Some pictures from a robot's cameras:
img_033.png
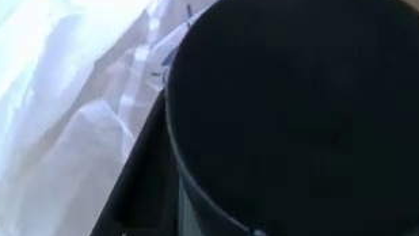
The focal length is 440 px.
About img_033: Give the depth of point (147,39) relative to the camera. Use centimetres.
31.4 cm
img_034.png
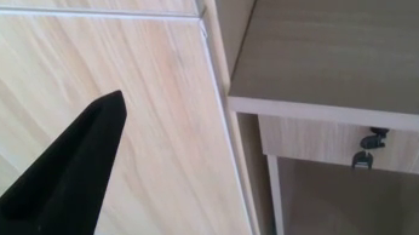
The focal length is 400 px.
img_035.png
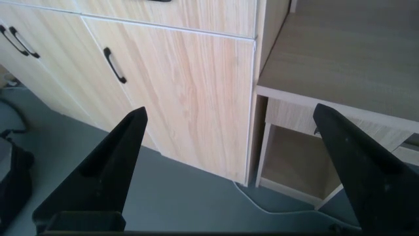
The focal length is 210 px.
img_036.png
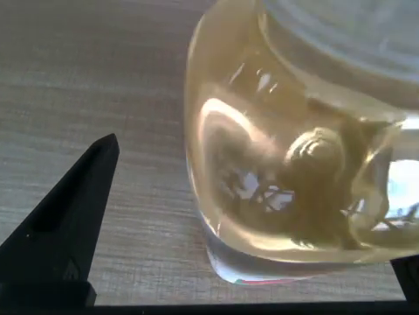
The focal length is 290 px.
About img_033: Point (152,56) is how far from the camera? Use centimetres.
31.1 cm
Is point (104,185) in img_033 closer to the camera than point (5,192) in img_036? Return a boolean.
false
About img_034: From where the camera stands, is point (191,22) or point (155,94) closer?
point (191,22)
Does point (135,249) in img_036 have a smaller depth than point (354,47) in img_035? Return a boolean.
true
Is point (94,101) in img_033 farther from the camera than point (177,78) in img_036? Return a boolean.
true
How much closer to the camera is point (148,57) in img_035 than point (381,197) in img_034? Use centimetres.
39.4 cm
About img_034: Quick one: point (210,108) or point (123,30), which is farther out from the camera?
point (210,108)
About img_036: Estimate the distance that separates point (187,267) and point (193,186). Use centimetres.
4.8 cm
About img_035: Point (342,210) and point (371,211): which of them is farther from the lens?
point (342,210)
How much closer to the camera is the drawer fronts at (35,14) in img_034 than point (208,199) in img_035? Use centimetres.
60.4 cm
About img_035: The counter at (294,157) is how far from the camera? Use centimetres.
98.6 cm
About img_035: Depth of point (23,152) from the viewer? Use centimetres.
108.3 cm
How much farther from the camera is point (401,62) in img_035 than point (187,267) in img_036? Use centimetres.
32.9 cm
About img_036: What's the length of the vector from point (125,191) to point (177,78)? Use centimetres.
9.3 cm
